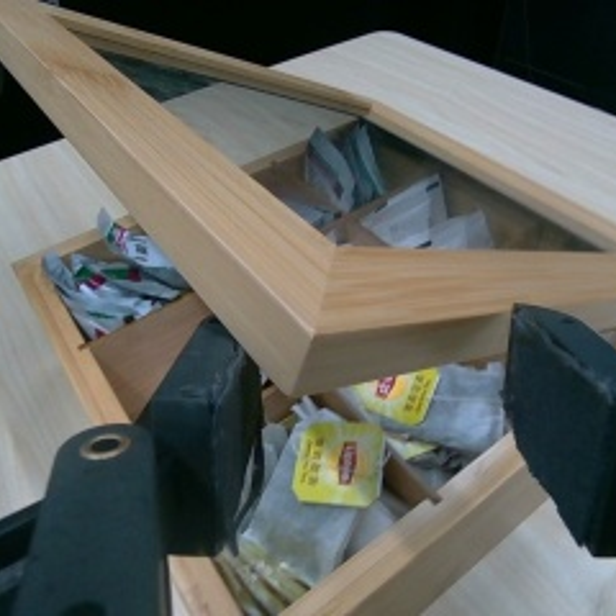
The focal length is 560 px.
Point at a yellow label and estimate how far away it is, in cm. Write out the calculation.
Pixel: (337, 465)
Edges: (335, 505), (342, 423)
Span in the image = sqrt((342 - 335)^2 + (505 - 423)^2) = 82 px
Real span ≈ 2.8 cm
Depth = focal length * real span / span in the image = 560 * 2.8 / 82 = 19.1 cm
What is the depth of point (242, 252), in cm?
8.6
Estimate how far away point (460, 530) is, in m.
0.184
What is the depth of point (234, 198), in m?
0.106
